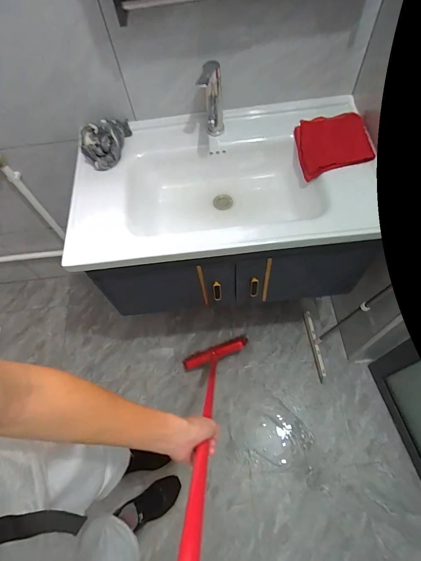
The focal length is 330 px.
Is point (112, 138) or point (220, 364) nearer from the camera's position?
point (112, 138)

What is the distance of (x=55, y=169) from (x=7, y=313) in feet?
3.136

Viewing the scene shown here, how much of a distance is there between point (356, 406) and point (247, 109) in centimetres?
115.8

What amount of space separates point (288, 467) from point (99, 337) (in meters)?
0.972

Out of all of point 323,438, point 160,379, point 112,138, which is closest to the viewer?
point 112,138

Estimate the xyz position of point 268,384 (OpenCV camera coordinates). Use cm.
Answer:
(24.4, 44.2, 139.0)

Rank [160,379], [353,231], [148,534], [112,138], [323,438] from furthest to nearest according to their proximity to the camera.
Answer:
[160,379]
[323,438]
[148,534]
[112,138]
[353,231]

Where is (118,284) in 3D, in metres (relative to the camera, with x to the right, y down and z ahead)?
(-0.252, 0.011, 0.893)

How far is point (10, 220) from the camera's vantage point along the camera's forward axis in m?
1.287

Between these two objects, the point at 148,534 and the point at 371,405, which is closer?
the point at 148,534

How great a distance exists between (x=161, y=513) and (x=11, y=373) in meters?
1.110

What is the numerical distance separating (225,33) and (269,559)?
1591 mm

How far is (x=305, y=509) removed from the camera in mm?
1175

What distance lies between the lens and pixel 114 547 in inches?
24.88

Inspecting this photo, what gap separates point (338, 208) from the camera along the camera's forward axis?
80.0 cm

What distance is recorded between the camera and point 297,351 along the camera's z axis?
4.711 ft

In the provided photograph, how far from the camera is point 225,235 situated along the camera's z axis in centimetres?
77.4

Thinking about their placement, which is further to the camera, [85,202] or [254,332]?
[254,332]

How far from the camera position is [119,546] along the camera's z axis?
2.138 feet

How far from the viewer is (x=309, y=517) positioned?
116.4 cm

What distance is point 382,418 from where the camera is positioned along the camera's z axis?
129.7cm

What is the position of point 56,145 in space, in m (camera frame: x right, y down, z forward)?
(-0.472, -0.412, 1.001)

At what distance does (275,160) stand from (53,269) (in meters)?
1.241
